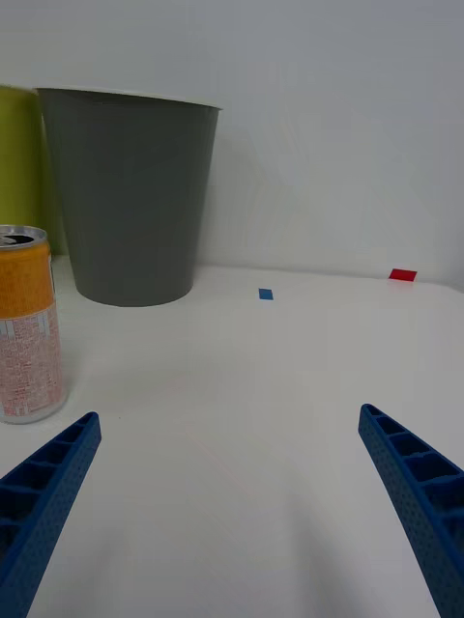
**Question:** Determine the additional camera distance of the spot at pixel x=253, y=210 over the can @ x=26, y=324.
**Answer:** 35.3 centimeters

**Question:** How much distance separates the camera from the spot at pixel x=177, y=26?
**Answer:** 48.0 centimeters

**Question:** How much distance separates the camera from the gray bin @ x=132, y=192?
**Answer:** 39.4 centimeters

**Question:** How far away does the spot at pixel x=181, y=60 sit from the point where this was shot?
**Answer:** 49.7 centimeters

**Question:** What is the distance between the camera and the spot at pixel x=382, y=101?
**Answer:** 52.3 centimeters

**Question:** I'd like the distance from the camera to the spot at pixel x=149, y=342.
**Answer:** 39.3 centimeters

**Question:** Find the distance between the spot at pixel x=296, y=121 and the camera.
**Answer:** 53.3 centimeters

**Question:** how far away is the spot at pixel x=181, y=453 from the camera in this shot
**Answer:** 26.2 centimeters

